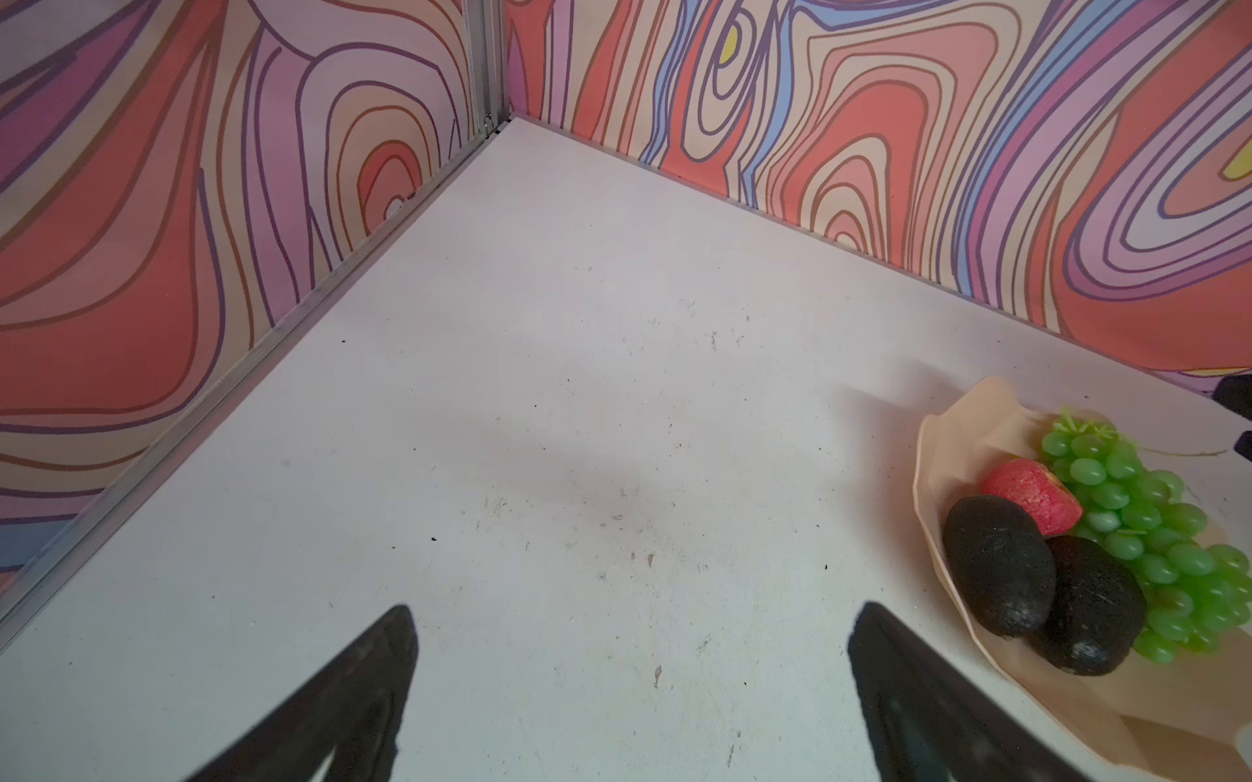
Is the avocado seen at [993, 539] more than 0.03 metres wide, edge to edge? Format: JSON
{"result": true}
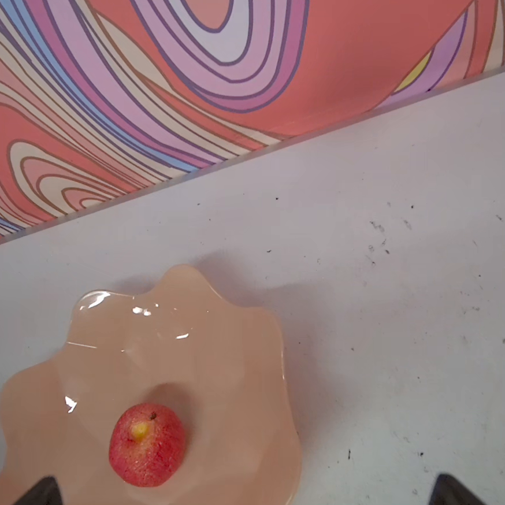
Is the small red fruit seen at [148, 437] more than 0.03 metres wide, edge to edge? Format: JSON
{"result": true}
